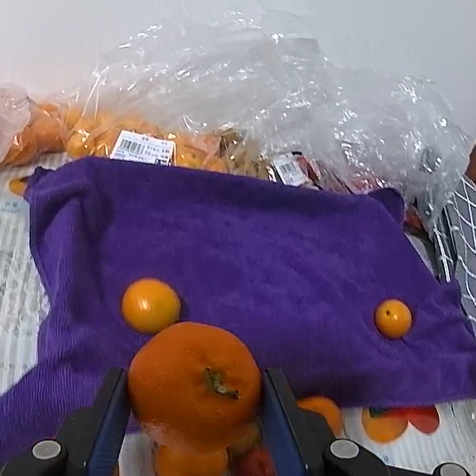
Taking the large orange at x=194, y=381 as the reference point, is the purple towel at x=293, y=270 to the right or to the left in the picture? right
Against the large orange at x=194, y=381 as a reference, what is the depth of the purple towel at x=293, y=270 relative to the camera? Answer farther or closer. farther
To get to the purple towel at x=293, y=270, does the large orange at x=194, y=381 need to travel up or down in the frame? up
